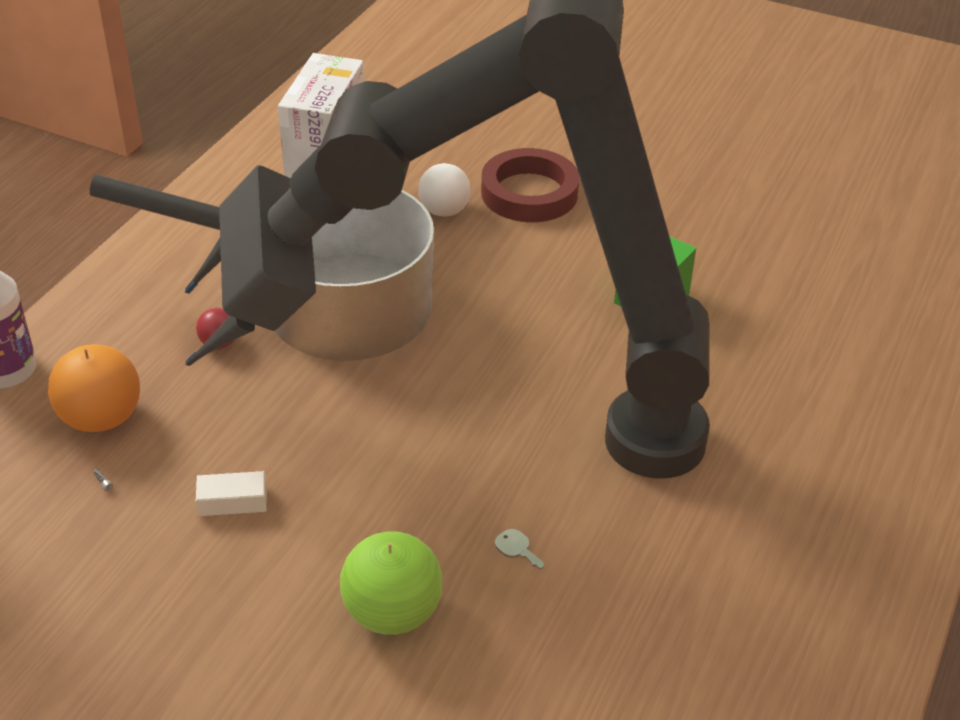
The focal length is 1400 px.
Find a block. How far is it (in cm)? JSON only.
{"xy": [231, 493], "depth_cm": 119.3}
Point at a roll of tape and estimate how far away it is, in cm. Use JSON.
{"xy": [525, 203], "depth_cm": 150.4}
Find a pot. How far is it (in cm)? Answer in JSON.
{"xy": [338, 259], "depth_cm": 146.0}
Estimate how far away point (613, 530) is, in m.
1.198
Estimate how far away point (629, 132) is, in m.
1.039
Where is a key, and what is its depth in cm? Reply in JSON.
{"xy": [516, 546], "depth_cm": 117.9}
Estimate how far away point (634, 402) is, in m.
1.225
